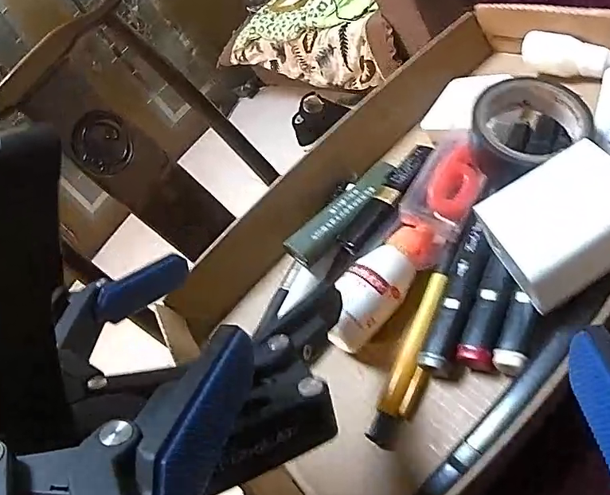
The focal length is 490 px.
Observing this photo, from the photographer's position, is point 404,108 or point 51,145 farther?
point 404,108

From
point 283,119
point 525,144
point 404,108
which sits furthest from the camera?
point 283,119

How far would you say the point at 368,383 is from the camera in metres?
0.214

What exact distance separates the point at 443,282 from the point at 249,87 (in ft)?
9.764

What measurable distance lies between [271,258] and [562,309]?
0.619ft

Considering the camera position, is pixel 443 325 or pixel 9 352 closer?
pixel 9 352

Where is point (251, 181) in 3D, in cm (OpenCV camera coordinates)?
(-24.5, -29.2, 218.1)

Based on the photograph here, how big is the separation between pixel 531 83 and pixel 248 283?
0.670ft

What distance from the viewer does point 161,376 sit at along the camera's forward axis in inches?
5.94

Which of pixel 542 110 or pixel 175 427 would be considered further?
pixel 542 110

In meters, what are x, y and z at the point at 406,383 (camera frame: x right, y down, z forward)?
(0.040, 0.057, 0.194)

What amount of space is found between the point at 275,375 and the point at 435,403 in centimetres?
7.8

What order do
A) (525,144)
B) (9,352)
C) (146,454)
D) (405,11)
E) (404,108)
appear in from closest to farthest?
(146,454)
(9,352)
(525,144)
(404,108)
(405,11)

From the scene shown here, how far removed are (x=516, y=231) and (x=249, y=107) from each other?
2832 mm

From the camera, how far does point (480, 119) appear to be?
203 mm

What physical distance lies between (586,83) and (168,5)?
10.163ft

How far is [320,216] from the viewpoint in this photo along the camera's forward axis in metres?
0.273

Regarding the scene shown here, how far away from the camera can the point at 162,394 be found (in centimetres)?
9.5

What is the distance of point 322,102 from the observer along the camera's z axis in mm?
1898

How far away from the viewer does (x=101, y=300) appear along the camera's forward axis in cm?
20.8

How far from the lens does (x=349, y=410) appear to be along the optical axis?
0.212 m

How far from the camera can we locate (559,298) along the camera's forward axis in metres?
0.156

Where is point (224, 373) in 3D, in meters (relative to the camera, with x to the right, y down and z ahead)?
(-0.019, 0.028, 0.107)
